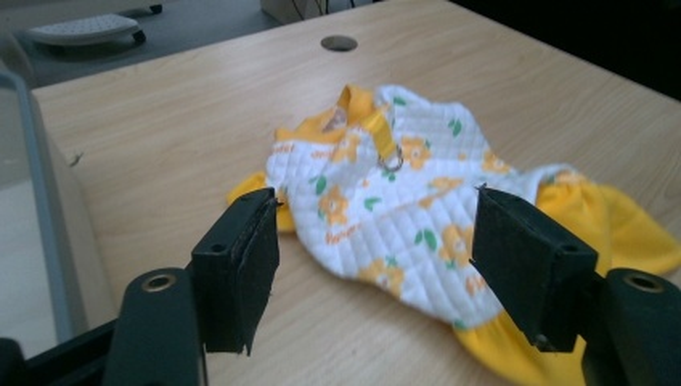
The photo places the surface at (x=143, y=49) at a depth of 151.1 cm.
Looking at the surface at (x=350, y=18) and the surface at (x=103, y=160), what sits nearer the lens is the surface at (x=103, y=160).
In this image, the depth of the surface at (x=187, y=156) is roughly 30.6 cm.
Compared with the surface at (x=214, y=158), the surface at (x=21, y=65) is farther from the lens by 92.3 cm.
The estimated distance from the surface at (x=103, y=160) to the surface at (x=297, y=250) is 19.6 cm.
